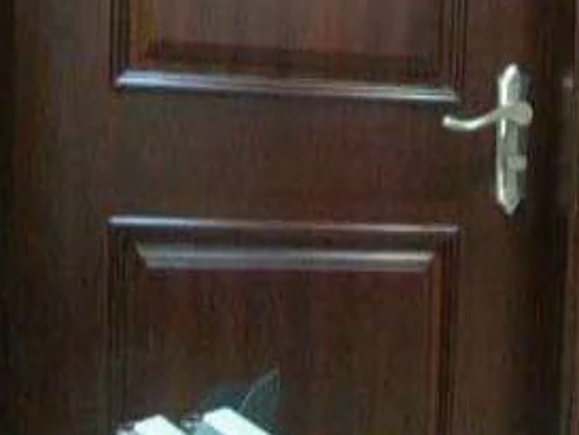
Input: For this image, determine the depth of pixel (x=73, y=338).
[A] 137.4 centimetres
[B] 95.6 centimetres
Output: [B]
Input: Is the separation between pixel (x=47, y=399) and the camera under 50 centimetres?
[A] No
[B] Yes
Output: [A]
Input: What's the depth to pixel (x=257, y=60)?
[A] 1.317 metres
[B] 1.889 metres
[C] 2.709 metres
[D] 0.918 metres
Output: [D]
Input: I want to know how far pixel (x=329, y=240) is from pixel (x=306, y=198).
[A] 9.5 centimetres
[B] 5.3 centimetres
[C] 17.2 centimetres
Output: [B]
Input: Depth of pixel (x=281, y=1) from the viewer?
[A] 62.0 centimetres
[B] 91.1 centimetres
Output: [B]
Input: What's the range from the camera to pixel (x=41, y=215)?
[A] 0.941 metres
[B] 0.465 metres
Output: [A]
